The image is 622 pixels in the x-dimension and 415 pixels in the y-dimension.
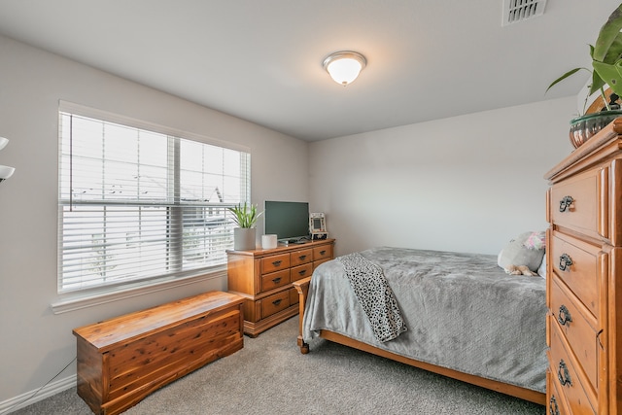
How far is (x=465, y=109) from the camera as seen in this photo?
3.32 m

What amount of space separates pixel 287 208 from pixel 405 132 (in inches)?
78.2

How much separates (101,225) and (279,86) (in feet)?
6.49

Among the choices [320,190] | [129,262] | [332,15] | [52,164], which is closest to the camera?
[332,15]

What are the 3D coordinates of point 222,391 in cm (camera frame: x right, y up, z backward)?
(-64, -133, -202)

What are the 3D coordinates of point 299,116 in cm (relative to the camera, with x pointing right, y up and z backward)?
(-14, 115, -351)

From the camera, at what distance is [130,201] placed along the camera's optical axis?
2.52 meters

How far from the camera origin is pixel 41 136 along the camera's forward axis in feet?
6.66

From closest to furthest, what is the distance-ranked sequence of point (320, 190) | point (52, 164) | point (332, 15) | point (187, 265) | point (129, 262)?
1. point (332, 15)
2. point (52, 164)
3. point (129, 262)
4. point (187, 265)
5. point (320, 190)

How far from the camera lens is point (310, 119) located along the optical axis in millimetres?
3627

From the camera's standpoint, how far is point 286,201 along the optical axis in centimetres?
417

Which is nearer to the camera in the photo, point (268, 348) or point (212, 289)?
point (268, 348)

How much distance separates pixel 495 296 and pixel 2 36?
3706mm

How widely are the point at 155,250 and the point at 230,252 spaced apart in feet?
2.56

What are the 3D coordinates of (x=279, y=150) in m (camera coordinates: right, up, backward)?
(-0.48, 0.86, -4.21)

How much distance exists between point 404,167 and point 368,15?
8.26ft

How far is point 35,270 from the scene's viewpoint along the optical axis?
199cm

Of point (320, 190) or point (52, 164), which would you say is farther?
point (320, 190)

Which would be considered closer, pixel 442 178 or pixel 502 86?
pixel 502 86

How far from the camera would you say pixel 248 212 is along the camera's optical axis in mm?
3551

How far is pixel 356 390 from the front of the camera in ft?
6.61

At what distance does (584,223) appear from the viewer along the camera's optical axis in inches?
29.0

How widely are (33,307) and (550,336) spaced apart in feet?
10.2
